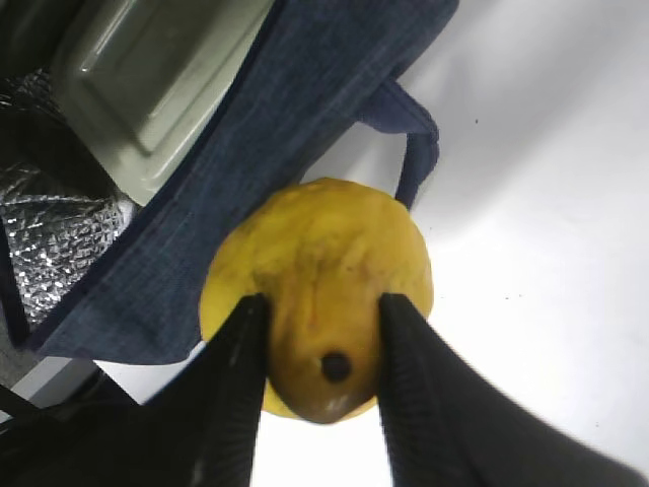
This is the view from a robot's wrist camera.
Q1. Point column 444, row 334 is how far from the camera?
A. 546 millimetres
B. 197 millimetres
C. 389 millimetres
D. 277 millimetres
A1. D. 277 millimetres

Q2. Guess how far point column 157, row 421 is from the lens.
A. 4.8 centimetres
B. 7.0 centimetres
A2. B. 7.0 centimetres

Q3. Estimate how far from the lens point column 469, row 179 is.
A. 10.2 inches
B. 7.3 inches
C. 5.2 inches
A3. A. 10.2 inches

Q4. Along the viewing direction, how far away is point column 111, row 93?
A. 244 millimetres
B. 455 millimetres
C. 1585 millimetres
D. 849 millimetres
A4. A. 244 millimetres

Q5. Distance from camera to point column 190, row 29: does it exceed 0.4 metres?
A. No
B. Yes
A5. A. No

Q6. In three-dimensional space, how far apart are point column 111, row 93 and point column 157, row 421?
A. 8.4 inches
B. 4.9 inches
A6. A. 8.4 inches

